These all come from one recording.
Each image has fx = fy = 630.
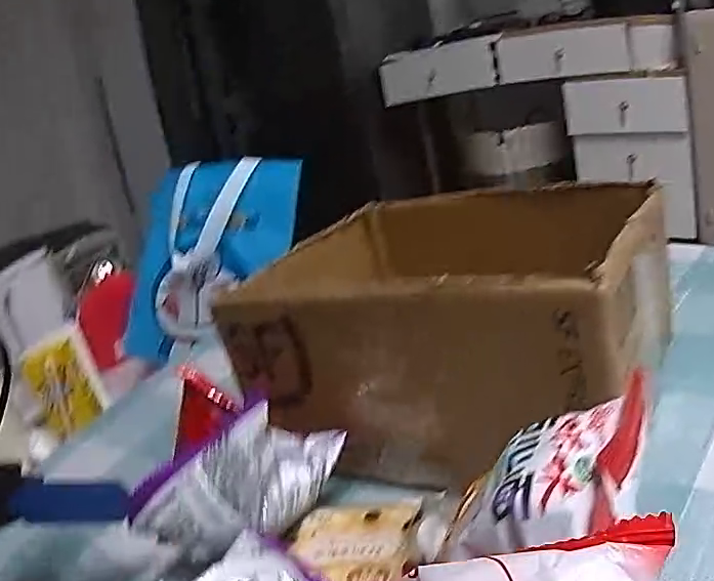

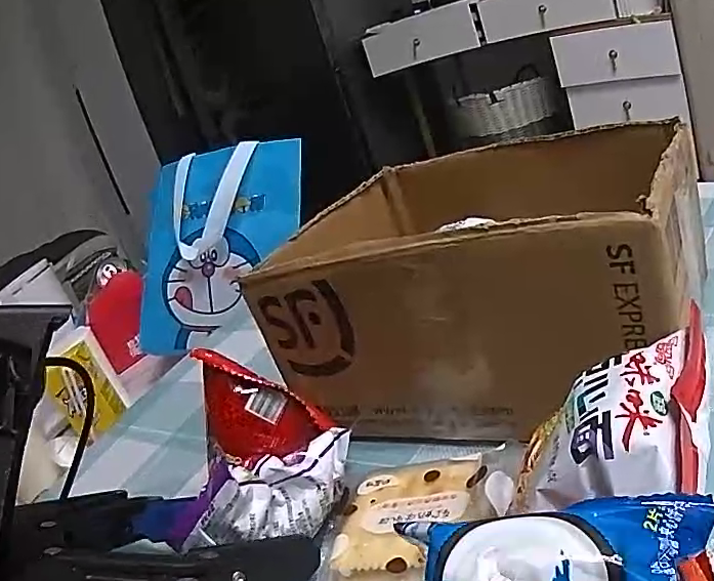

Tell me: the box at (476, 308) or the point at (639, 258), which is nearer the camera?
point at (639, 258)

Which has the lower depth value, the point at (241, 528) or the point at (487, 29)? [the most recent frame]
point at (241, 528)

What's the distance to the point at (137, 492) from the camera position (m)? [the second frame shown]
0.42

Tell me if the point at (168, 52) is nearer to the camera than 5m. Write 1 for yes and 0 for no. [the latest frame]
1

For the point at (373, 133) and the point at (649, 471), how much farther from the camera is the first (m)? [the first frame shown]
2.17

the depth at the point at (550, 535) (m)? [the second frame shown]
0.10

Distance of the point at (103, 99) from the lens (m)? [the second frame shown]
3.32

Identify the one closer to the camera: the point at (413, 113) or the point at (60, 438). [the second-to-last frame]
point at (60, 438)

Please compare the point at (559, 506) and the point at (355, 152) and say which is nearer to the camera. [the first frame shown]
point at (559, 506)

